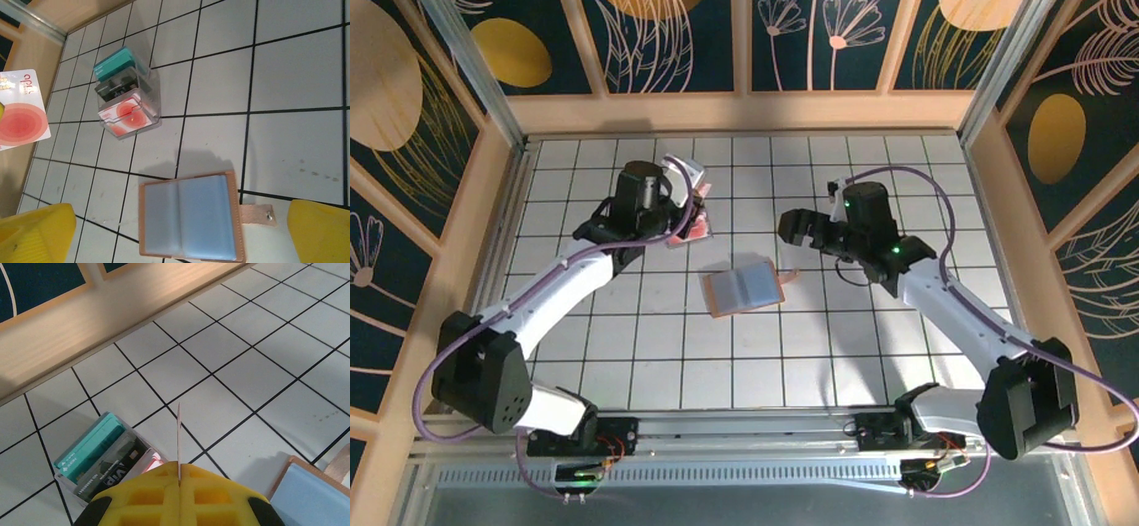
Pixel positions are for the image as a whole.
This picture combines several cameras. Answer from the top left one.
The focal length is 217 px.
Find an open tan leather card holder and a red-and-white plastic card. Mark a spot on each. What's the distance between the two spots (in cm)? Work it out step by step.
Open tan leather card holder: at (188, 217), depth ≈ 28.3 cm
Red-and-white plastic card: at (21, 107), depth ≈ 20.4 cm
Offset in the image plane ≈ 21.3 cm
Depth offset = 28.3 - 20.4 = 7.9 cm
Distance = √(offset in the image plane² + depth offset²) = √(21.3² + 7.9²) = 22.7 cm
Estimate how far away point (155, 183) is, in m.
0.333
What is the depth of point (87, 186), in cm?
43.7
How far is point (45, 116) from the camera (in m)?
0.221
